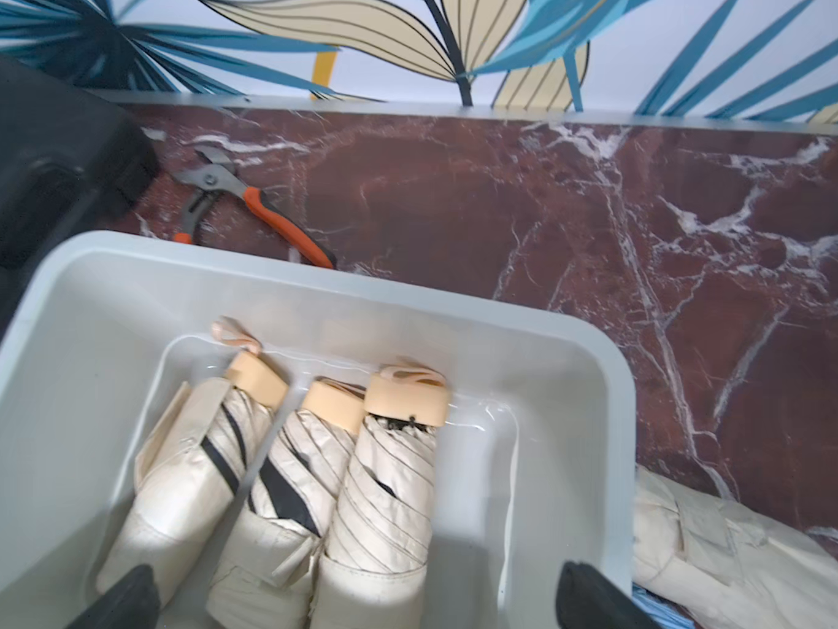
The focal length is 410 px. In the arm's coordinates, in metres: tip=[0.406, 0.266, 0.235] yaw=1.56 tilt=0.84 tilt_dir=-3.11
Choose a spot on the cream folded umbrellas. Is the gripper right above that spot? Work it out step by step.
Cream folded umbrellas: pixel (379, 495)
Where the gripper would land: (376, 547)
Error right in the picture ≈ 0.002 m
Error up in the picture ≈ 0.027 m
Picture right, in the arm's axes = (cos(yaw), sin(yaw)) = (cos(1.56), sin(1.56)) = (0.011, 1.000)
Picture up, in the arm's axes = (-sin(yaw), cos(yaw)) = (-1.000, 0.011)
Move = error right × picture right + error up × picture up = 0.002 × (0.011, 1.000) + 0.027 × (-1.000, 0.011) = (-0.027, 0.002) m
Target = tip + move = (0.406, 0.266) + (-0.027, 0.002) = (0.379, 0.268) m
Distance to move = √((-0.027)² + 0.002²) = 0.027 m
Lined up (within 0.02 m)? 0.027 ≥ 0.02, so no
